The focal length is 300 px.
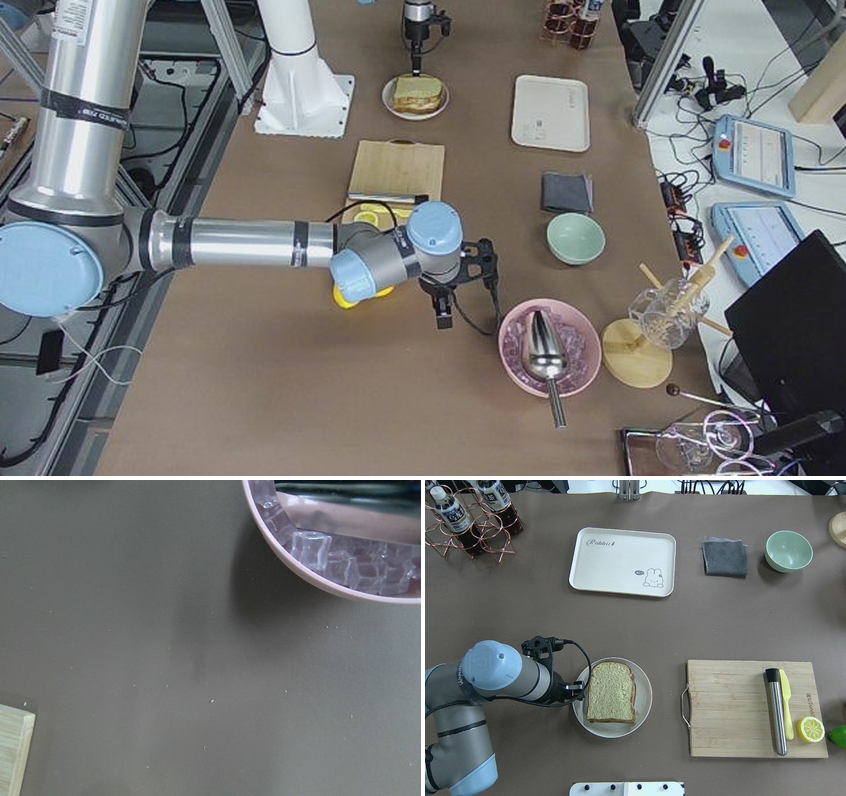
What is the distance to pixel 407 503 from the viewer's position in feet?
0.60

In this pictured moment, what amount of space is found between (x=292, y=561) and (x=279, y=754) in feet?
0.58

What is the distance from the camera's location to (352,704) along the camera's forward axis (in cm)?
27.0

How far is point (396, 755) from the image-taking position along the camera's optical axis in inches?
10.31

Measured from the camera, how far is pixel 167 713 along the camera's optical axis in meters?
0.29

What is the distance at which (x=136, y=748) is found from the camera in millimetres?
294

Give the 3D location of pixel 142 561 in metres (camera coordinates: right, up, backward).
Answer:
(-0.070, 0.076, -0.308)

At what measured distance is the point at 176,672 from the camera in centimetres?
29.4

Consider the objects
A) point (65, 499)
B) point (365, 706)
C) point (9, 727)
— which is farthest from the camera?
point (65, 499)

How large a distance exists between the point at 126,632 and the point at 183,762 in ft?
0.45

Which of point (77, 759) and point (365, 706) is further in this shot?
point (77, 759)

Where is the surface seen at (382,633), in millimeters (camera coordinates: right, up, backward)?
(153, 3, -271)

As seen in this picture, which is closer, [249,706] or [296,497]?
[296,497]

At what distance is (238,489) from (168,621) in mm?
147

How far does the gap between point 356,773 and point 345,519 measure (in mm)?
211

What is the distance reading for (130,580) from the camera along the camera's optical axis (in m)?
0.31

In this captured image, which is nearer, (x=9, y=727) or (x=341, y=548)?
(x=341, y=548)

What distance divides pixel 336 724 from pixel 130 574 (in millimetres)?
242

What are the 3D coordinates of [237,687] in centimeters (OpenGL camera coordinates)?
(2.5, -4.7, -28.5)

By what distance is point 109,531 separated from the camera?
0.32m

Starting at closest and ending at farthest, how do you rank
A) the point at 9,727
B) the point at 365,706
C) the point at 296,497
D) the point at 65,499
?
1. the point at 296,497
2. the point at 365,706
3. the point at 9,727
4. the point at 65,499

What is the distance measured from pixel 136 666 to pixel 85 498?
7.36 inches

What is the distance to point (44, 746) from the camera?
1.010 feet
